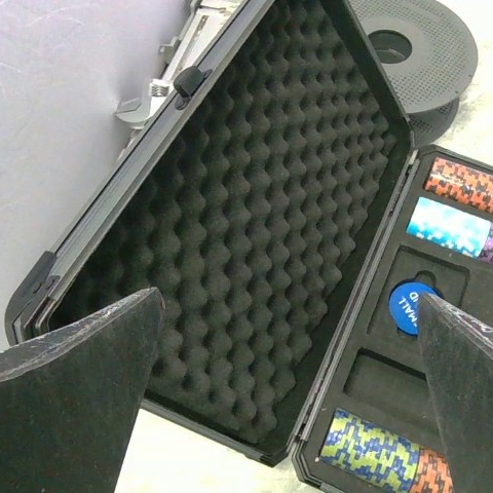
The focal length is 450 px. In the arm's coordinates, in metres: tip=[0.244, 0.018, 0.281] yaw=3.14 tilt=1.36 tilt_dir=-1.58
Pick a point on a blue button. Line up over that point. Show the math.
Blue button: pixel (405, 295)
Where the gripper would land: (285, 399)
Gap right in the picture: about 0.106 m
Gap up in the picture: about 0.093 m
Picture right, in the arm's axes = (cos(yaw), sin(yaw)) = (cos(3.14), sin(3.14)) = (-1.000, 0.002)
Picture up, in the arm's axes = (-sin(yaw), cos(yaw)) = (-0.002, -1.000)
Move = gap right * picture right + gap up * picture up = 0.106 * (-1.000, 0.002) + 0.093 * (-0.002, -1.000) = (-0.106, -0.093) m
Goal = tip + move = (0.244, 0.018) + (-0.106, -0.093) = (0.138, -0.075) m
Length of the move = sqrt((-0.106)^2 + (-0.093)^2) = 0.141 m
Lined up already (within 0.02 m)? 0.141 >= 0.02, so no
